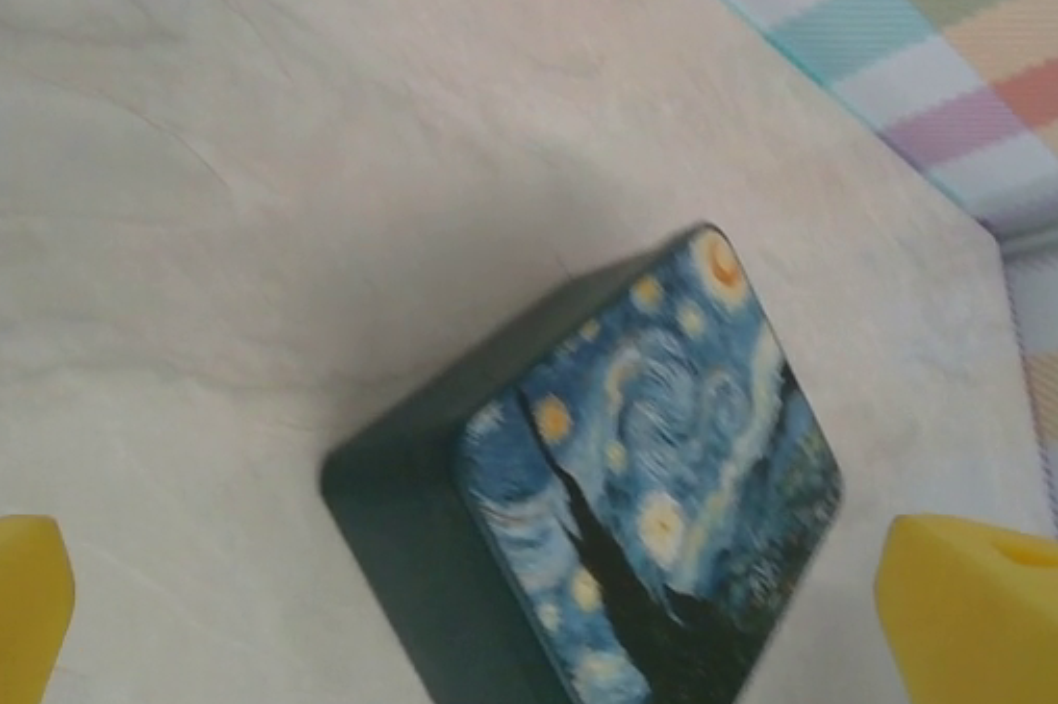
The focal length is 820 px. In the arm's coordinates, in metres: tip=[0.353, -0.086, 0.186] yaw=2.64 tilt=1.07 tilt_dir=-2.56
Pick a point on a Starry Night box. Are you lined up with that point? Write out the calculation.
Starry Night box: at (584, 523)
Spot straight below the gripper: (44, 599)
Offset right in the picture ≈ 0.120 m
Offset up in the picture ≈ 0.021 m
Picture right, in the arm's axes = (cos(yaw), sin(yaw)) = (cos(2.64), sin(2.64)) = (-0.877, 0.481)
Picture up, in the arm's axes = (-sin(yaw), cos(yaw)) = (-0.481, -0.877)
Move = offset right * picture right + offset up * picture up = 0.120 * (-0.877, 0.481) + 0.021 * (-0.481, -0.877) = (-0.115, 0.039) m
Goal = tip + move = (0.353, -0.086) + (-0.115, 0.039) = (0.238, -0.047) m
Distance to move = sqrt((-0.115)^2 + 0.039^2) = 0.121 m
Lined up (within 0.02 m)? 0.121 >= 0.02, so no
